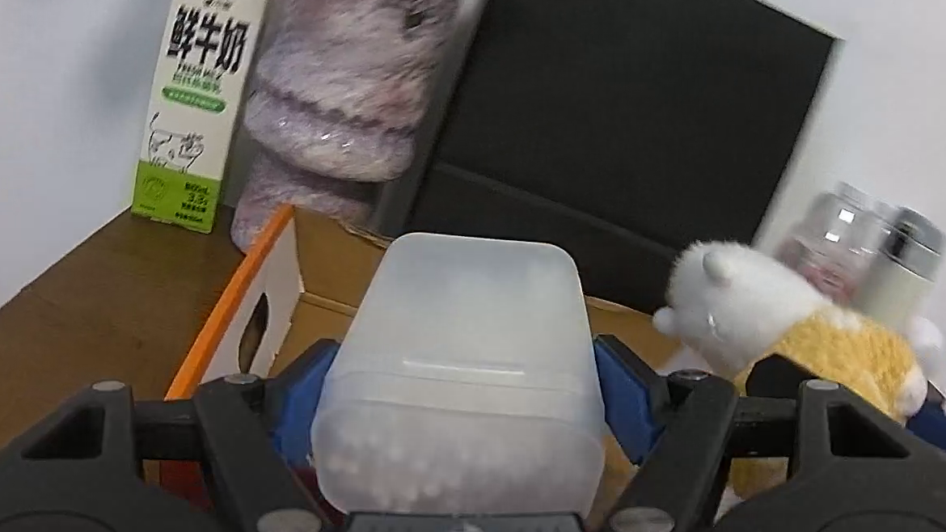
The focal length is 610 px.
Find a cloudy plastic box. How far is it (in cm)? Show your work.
Pixel: (462, 377)
Edge pixels: (328, 372), (597, 377)
Span in pixels = sqrt((597 - 328)**2 + (377 - 372)**2) = 269 px
Actual span ~ 5.7 cm
Distance = focal length * actual span / span in pixels = 610 * 5.7 / 269 = 12.9 cm
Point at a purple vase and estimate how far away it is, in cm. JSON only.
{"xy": [344, 104], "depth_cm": 39.2}
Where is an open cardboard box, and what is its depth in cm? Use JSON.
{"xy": [329, 281], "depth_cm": 42.4}
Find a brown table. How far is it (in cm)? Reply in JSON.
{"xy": [38, 338], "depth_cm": 27.7}
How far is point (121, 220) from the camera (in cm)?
42.6
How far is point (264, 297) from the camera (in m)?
0.334
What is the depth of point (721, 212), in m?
0.429
